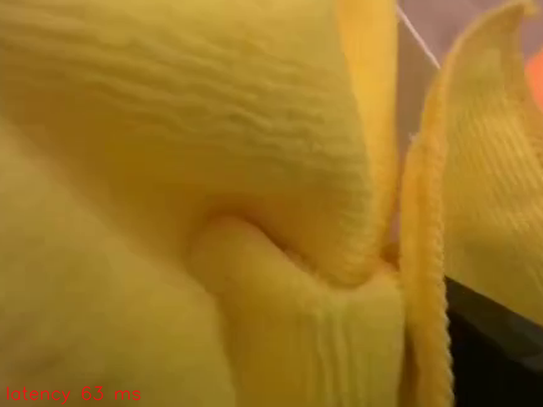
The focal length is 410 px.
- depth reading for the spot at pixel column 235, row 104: 0.060 metres
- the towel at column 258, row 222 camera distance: 0.073 metres
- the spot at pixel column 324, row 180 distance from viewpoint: 0.067 metres
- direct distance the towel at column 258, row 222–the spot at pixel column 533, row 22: 0.240 metres
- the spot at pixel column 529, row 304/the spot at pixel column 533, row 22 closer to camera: the spot at pixel column 529, row 304
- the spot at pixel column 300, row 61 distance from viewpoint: 0.063 metres
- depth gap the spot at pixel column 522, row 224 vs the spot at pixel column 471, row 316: 0.028 metres
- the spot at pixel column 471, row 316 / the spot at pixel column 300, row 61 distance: 0.053 metres
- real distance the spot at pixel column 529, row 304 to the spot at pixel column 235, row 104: 0.087 metres
